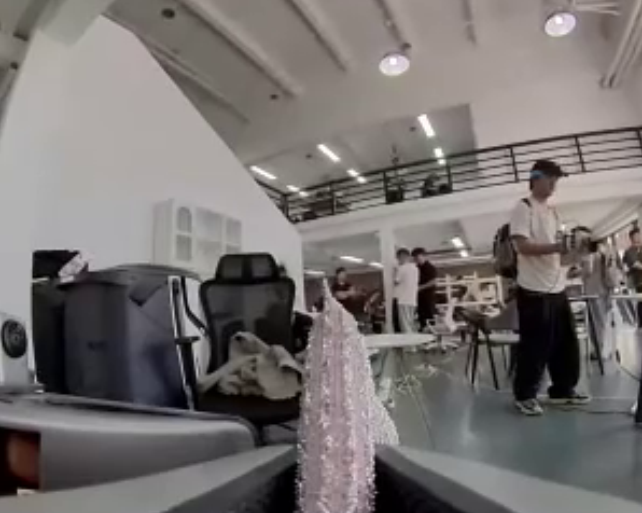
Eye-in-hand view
- distance camera to the surface at column 419, row 289: 4.84 metres
- nearer of the surface at column 119, row 389 and the surface at column 151, row 33: the surface at column 119, row 389
- the surface at column 289, row 3 range from camera: 4.34 metres
